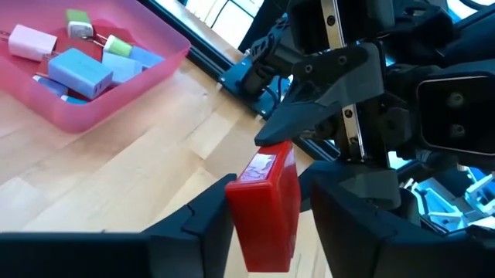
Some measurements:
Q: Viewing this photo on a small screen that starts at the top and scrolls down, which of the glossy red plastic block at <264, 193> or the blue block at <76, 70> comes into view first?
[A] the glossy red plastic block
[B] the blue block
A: [B] the blue block
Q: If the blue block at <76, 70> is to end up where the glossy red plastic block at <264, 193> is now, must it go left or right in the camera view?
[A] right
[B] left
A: [A] right
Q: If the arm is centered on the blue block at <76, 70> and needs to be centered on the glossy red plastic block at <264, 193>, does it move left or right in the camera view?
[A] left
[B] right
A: [B] right
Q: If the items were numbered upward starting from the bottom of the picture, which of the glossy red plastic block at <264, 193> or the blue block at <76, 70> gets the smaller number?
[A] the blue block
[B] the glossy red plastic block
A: [B] the glossy red plastic block
